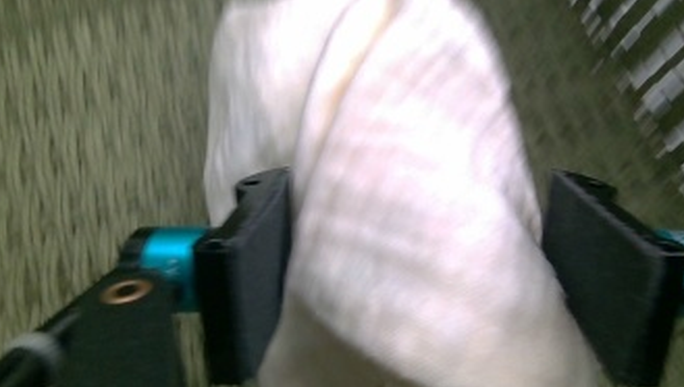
| point [111, 211] z distance from camera | 17 cm |
| camera-to-point [522, 82] distance | 17 cm |
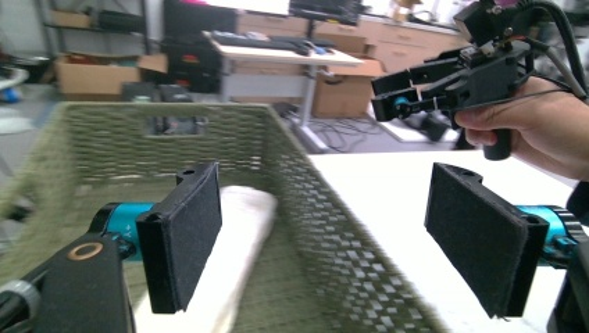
| the towel at pixel [239, 255] z distance from camera | 33 cm |
| camera-to-point [96, 163] distance | 41 cm |
